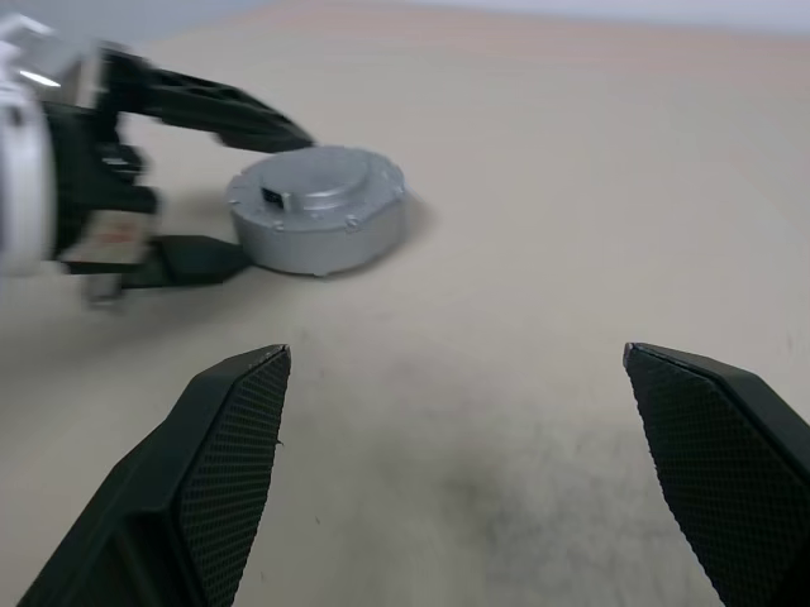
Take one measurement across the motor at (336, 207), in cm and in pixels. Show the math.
Real span ≈ 9.1 cm
Opposite edges: (233, 228), (408, 193)
Apparent span = √((408 − 233)² + (228 − 193)²) = 178 px
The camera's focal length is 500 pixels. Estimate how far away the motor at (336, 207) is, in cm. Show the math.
Distance from the camera = focal length × real span / apparent span = 500 × 9.1 / 178 = 25.6 cm
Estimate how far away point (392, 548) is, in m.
0.152
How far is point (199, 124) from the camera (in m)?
0.223
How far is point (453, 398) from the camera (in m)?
0.189
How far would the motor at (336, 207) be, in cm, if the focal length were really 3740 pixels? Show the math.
Distance from the camera = focal length × real span / apparent span = 3740 × 9.1 / 178 = 191.2 cm
